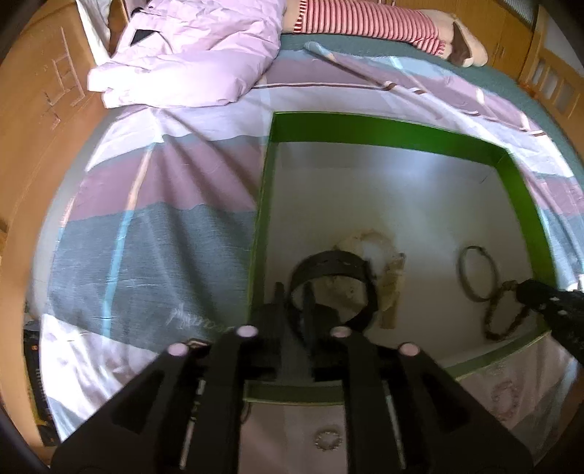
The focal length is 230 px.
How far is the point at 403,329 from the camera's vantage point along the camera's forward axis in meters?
0.157

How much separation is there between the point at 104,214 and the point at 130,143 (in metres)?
0.148

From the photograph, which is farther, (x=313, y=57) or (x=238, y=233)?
(x=313, y=57)

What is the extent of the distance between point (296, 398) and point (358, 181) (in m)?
0.203

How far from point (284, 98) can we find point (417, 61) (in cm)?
37.4

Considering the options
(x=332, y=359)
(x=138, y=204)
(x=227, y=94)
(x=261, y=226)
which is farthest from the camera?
(x=227, y=94)

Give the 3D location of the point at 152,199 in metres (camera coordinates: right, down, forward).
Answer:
(-0.166, -0.039, 0.228)

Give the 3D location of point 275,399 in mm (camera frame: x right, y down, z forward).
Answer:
(-8, 79, 85)

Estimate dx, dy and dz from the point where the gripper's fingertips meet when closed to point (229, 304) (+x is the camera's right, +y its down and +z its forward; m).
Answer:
(-0.051, 0.025, 0.044)

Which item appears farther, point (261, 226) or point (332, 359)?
point (261, 226)

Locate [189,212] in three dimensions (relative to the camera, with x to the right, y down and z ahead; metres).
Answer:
(-0.106, -0.021, 0.215)

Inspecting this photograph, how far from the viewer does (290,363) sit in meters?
0.147

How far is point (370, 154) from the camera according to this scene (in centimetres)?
20.6

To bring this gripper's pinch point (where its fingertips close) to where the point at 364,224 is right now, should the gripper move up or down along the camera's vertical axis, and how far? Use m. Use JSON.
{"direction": "up", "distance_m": 0.042}

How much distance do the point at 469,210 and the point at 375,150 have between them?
14.0 cm

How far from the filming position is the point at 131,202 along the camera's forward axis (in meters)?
0.231

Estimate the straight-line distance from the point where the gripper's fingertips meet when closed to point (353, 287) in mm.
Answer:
48

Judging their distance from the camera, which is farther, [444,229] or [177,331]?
[444,229]

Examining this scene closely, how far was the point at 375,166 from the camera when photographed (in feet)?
0.718

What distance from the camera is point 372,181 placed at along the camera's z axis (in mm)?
223

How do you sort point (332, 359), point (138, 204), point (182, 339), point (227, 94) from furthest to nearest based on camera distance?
point (227, 94)
point (138, 204)
point (182, 339)
point (332, 359)

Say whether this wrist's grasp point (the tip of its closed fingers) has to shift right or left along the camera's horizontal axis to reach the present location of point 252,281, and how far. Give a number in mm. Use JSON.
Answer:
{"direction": "left", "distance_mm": 21}

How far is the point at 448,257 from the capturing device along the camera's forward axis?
7.15 inches

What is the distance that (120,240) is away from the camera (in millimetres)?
208

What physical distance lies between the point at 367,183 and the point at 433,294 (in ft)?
0.422

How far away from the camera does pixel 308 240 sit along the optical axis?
197mm

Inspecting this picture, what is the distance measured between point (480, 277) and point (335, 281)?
0.166 metres
